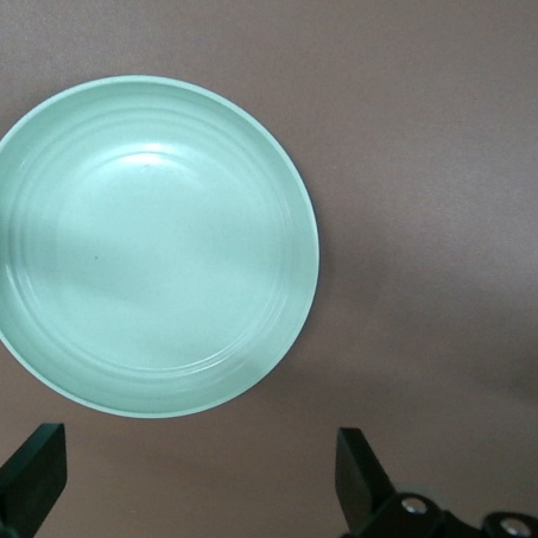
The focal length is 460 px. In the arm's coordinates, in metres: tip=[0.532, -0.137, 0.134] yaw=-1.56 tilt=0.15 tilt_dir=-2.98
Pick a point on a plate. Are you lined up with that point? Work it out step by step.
Plate: at (144, 244)
Spot straight below the gripper: (209, 327)
Error right in the image ≈ -0.038 m
Error up in the image ≈ 0.055 m
Image right, in the arm's axes = (cos(yaw), sin(yaw)) = (cos(-1.56), sin(-1.56)) = (0.011, -1.000)
Image up, in the arm's axes = (-sin(yaw), cos(yaw)) = (1.000, 0.011)
Move = error right · image right + error up · image up = -0.038 · (0.011, -1.000) + 0.055 · (1.000, 0.011) = (0.055, 0.039) m
New position = tip + move = (0.532, -0.137) + (0.055, 0.039) = (0.587, -0.098) m
Length of the move = √(0.055² + 0.039²) = 0.067 m
Lined up (within 0.02 m)? 0.067 ≥ 0.02, so no
